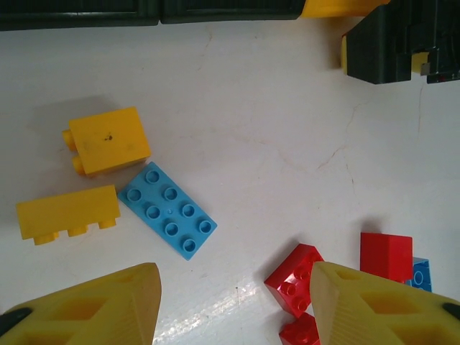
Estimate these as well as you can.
Would moving the small blue lego at <420, 280> leftward in the camera view bring it horizontally closer to the small blue brick at <152, 195>?
(A) no
(B) yes
(B)
Which way should the small blue brick at <152, 195> slide to reach the nearer side edge of the photo, right or left?
(A) right
(B) left
(B)
From the camera's view, to catch the yellow lego at <109, 140> before it topples sideways into the small blue lego at <420, 280>, put the support on its left or right side?
(A) right
(B) left
(A)
A person stands in front of the camera, facing it. Which of their hands, left or right, is nearer to the yellow lego at <109, 140>?
(A) left
(B) right
(B)
Does the yellow lego at <109, 140> miss out on being the more distant of it and the small blue lego at <420, 280> from the lens?
(A) no
(B) yes
(B)
